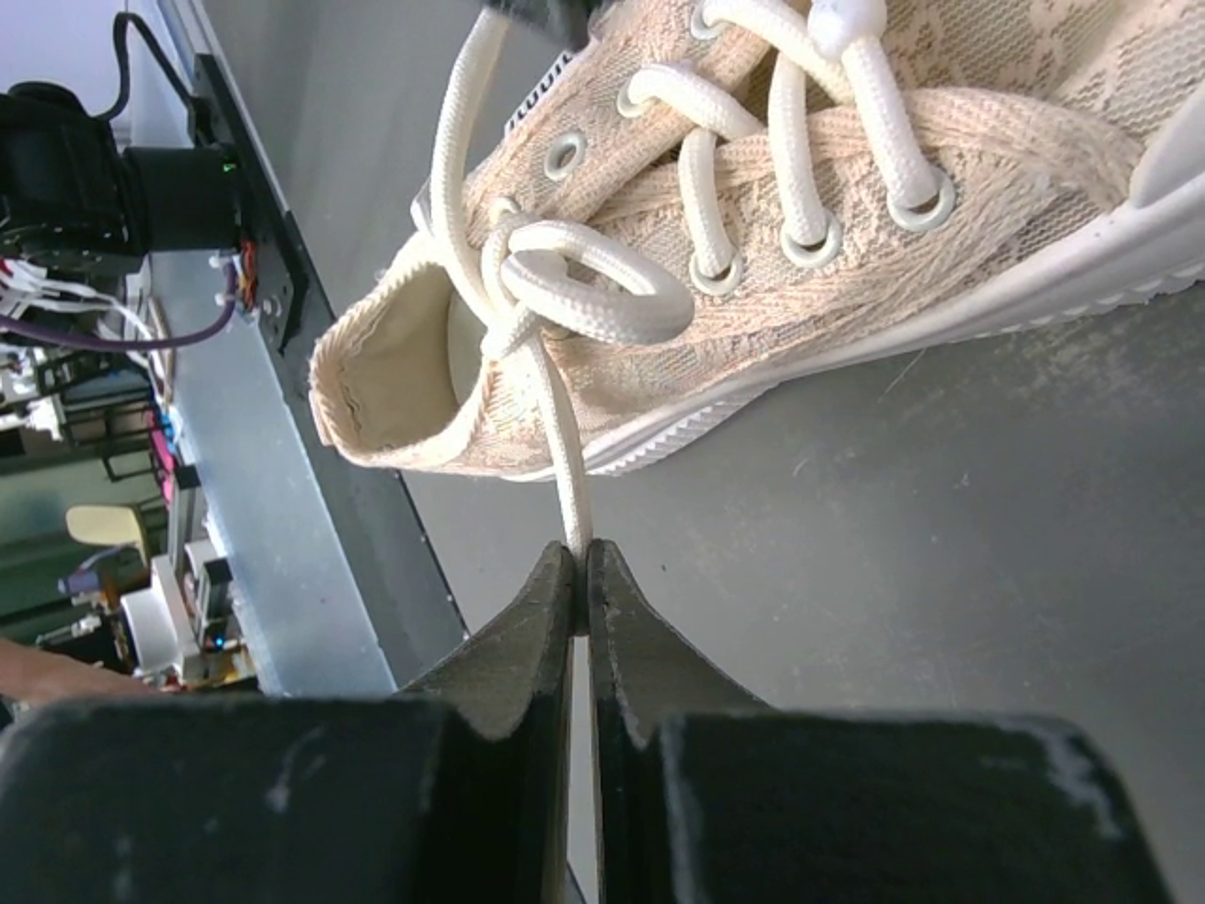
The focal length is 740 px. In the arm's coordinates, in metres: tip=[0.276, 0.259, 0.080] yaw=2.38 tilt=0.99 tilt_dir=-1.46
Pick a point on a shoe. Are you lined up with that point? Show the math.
Shoe: at (838, 183)
Going straight down, the gripper lands at: (789, 485)
Error right in the picture ≈ 0.043 m
Error up in the picture ≈ 0.070 m
Picture right, in the arm's axes = (cos(yaw), sin(yaw)) = (cos(2.38), sin(2.38)) = (-0.724, 0.690)
Picture up, in the arm's axes = (-sin(yaw), cos(yaw)) = (-0.690, -0.724)
Move = error right × picture right + error up × picture up = 0.043 × (-0.724, 0.690) + 0.070 × (-0.690, -0.724) = (-0.079, -0.021) m
Goal = tip + move = (0.276, 0.259) + (-0.079, -0.021) = (0.197, 0.238) m
Distance to move = √((-0.079)² + (-0.021)²) = 0.082 m
Lined up (within 0.02 m)? 0.082 ≥ 0.02, so no
